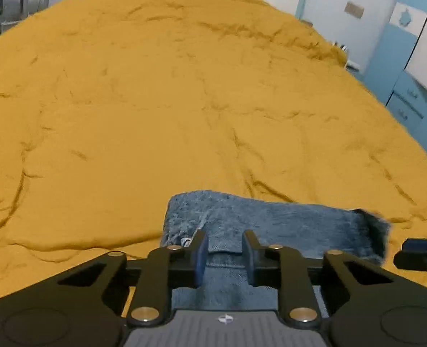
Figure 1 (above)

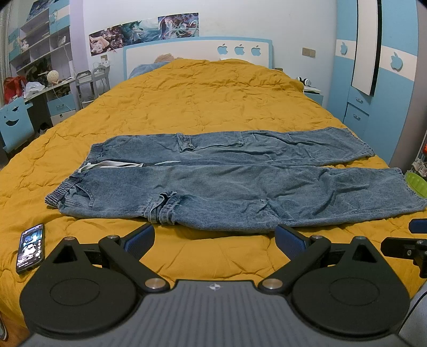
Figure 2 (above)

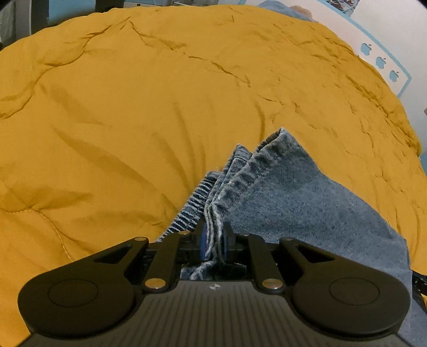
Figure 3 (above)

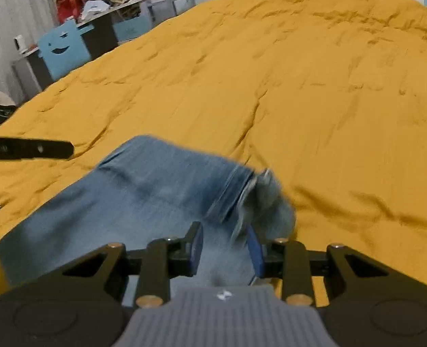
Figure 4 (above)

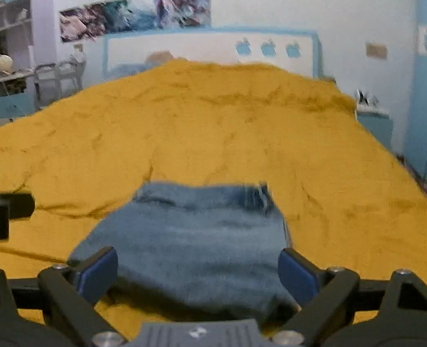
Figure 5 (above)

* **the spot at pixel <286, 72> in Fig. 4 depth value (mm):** 569
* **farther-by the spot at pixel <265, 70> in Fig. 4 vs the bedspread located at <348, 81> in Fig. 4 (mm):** 107
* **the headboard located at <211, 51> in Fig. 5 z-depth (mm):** 2136
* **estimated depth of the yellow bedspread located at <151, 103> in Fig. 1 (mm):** 528
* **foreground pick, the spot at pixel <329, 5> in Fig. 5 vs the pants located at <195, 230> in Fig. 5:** pants located at <195, 230> in Fig. 5
